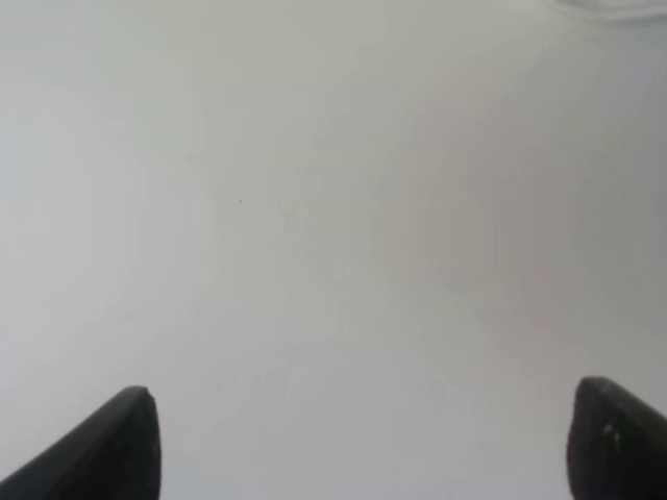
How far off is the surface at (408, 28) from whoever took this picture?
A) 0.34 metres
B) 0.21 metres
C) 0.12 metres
B) 0.21 metres
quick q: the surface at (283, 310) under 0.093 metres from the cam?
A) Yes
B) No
B) No
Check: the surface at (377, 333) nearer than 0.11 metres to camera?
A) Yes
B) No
B) No
